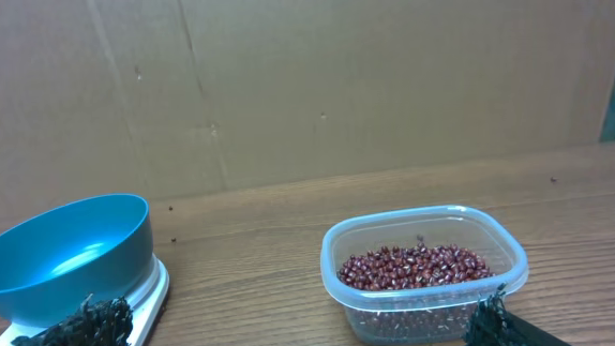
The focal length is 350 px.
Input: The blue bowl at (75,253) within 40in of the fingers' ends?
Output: Yes.
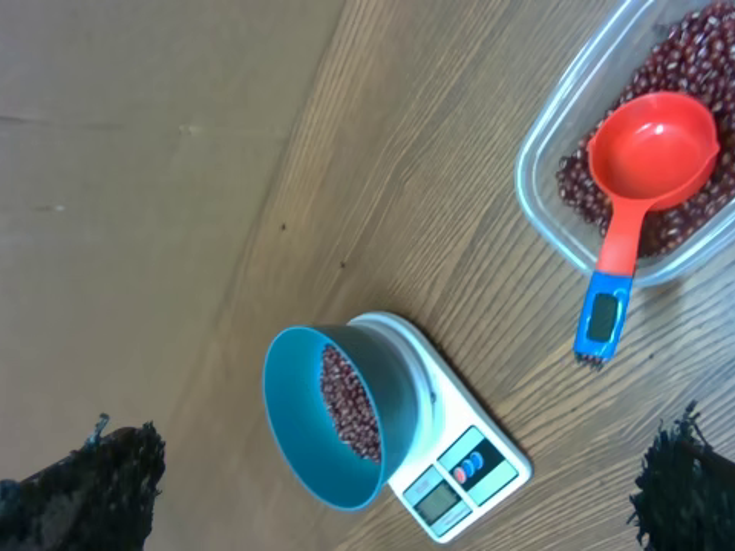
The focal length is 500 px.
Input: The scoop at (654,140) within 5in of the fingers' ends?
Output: No.
